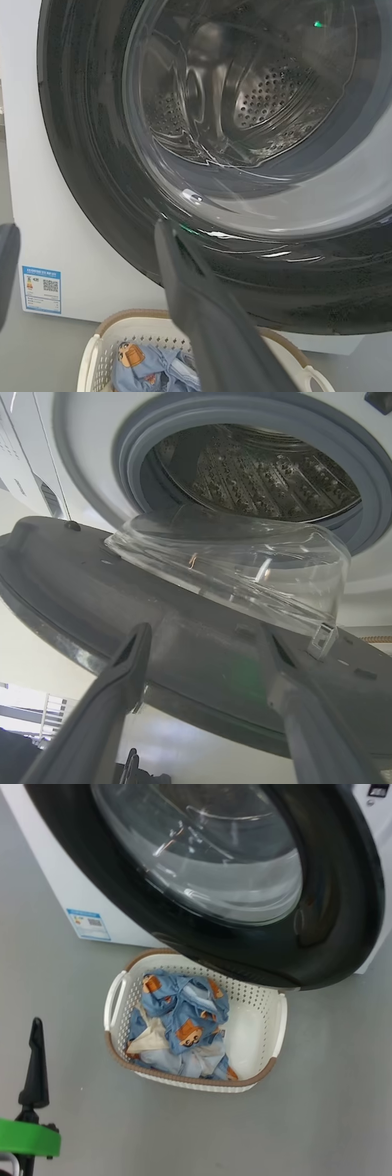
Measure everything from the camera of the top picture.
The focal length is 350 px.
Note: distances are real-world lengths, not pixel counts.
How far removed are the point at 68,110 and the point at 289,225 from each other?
1.063 ft

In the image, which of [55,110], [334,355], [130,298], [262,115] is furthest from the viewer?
[334,355]

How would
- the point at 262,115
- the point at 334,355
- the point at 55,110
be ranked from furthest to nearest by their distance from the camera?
the point at 334,355
the point at 262,115
the point at 55,110

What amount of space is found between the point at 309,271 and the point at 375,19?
28.4 centimetres

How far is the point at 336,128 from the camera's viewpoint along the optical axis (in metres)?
0.466

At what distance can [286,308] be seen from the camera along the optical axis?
462 millimetres

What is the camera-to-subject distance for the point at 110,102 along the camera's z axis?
0.376m

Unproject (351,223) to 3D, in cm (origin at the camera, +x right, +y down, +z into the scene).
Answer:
(18.8, 3.4, 51.7)

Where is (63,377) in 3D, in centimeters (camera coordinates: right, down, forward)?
(-19.7, 27.8, 52.4)

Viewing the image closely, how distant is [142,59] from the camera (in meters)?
0.376

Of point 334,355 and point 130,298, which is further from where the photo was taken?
point 334,355

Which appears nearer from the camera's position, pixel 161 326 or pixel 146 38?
pixel 146 38

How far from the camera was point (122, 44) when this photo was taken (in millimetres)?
350

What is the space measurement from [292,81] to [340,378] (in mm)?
488

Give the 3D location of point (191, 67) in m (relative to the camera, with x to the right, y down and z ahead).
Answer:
(-0.005, -0.146, 0.412)

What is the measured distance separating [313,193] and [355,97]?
12.6cm

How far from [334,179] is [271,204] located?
0.079 metres

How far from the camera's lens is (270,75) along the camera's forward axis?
43.4cm

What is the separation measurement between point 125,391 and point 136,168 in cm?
27.3

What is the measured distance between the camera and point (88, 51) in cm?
33.4

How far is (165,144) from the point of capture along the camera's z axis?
44.3 cm

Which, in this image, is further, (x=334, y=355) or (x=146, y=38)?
(x=334, y=355)

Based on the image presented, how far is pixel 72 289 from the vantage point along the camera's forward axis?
21.72 inches
